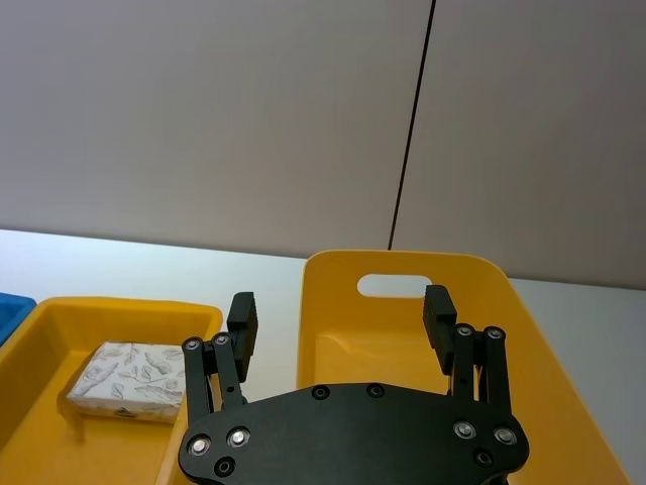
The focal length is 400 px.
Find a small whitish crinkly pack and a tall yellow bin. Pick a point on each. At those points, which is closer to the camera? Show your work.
Small whitish crinkly pack: at (128, 379), depth ~ 33.5 cm
Tall yellow bin: at (357, 337), depth ~ 45.8 cm
Depths: 33.5 < 45.8
Closer to the camera: small whitish crinkly pack
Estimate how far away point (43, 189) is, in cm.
53.0
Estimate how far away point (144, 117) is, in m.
0.461
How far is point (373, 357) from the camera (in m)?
0.442
